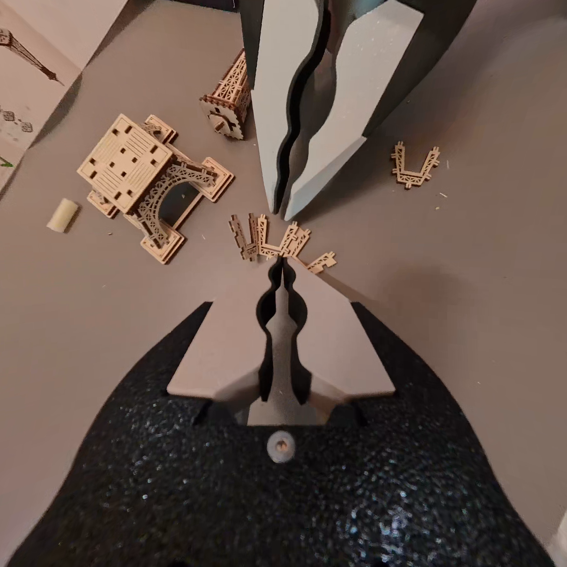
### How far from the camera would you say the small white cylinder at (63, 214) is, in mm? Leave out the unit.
181

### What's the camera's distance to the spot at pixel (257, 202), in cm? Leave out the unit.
17.4

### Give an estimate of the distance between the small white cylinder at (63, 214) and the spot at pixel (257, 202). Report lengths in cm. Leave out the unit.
14.9

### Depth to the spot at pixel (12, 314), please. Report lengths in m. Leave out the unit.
0.188

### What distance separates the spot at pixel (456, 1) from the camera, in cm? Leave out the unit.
8.1

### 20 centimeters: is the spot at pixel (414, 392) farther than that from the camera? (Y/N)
N

